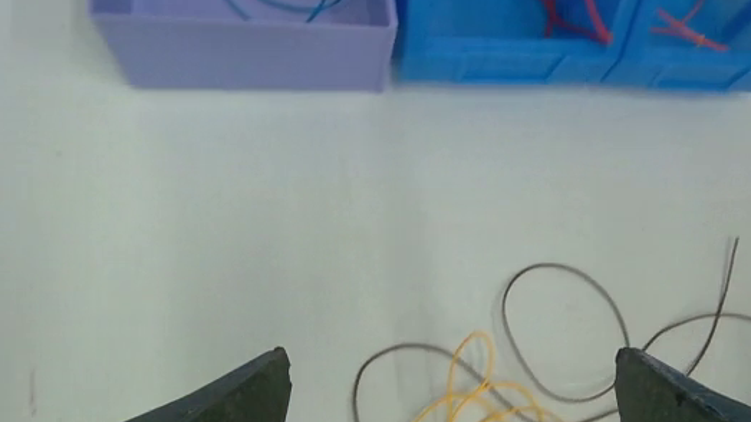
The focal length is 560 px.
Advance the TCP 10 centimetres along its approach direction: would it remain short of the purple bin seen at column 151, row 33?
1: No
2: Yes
2

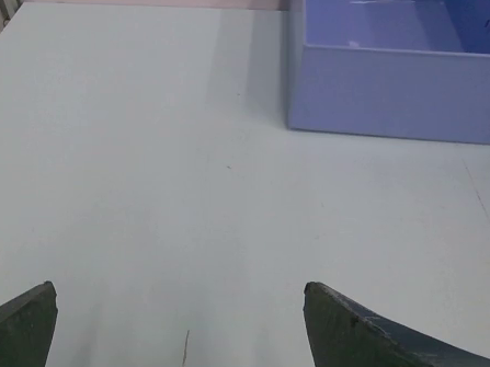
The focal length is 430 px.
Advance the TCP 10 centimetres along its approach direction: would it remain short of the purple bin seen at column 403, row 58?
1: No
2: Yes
2

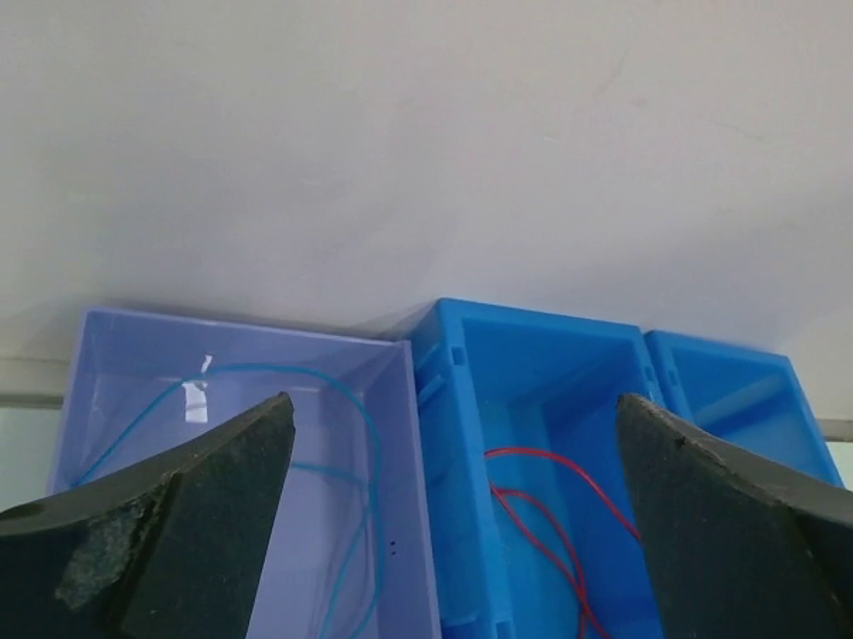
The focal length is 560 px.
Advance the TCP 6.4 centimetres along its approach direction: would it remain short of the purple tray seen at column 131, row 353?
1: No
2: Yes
2

